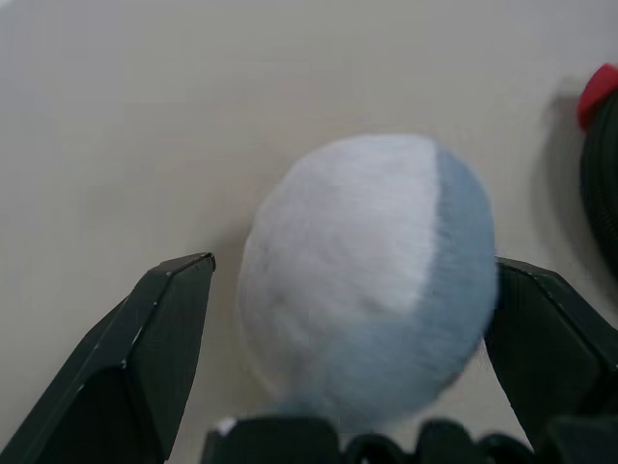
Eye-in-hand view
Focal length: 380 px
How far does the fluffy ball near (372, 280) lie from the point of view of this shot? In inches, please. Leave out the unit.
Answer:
2.8
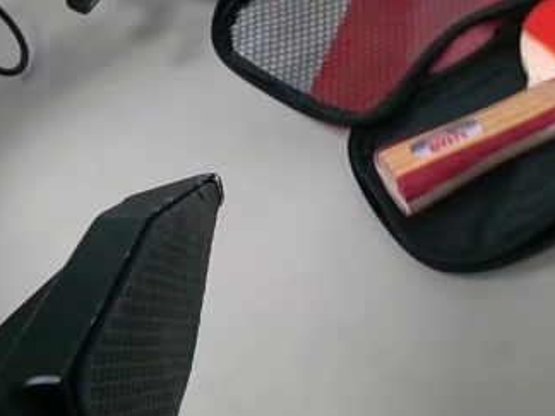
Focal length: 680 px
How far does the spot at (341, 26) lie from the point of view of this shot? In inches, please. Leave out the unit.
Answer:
13.7
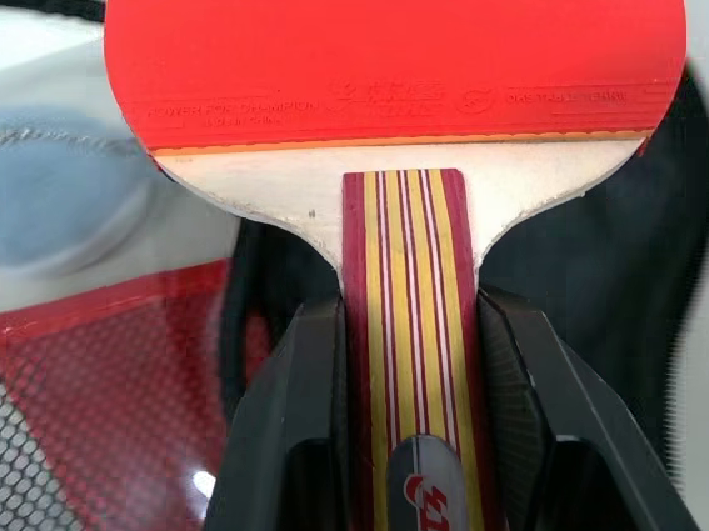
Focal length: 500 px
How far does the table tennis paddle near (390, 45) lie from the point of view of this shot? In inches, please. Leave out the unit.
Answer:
4.0
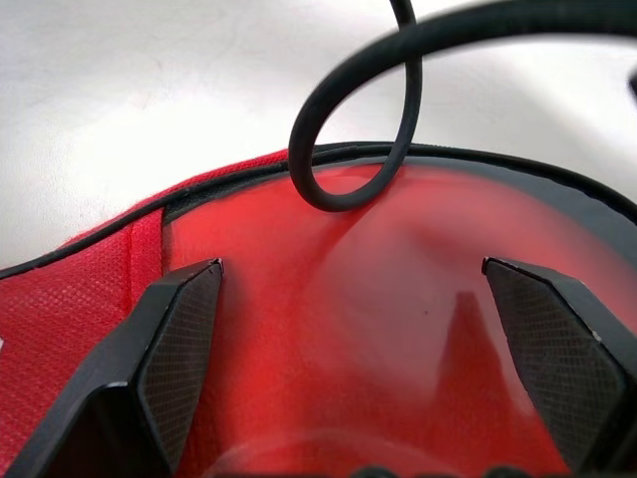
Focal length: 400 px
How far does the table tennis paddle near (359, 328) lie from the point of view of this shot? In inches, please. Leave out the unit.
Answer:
4.0
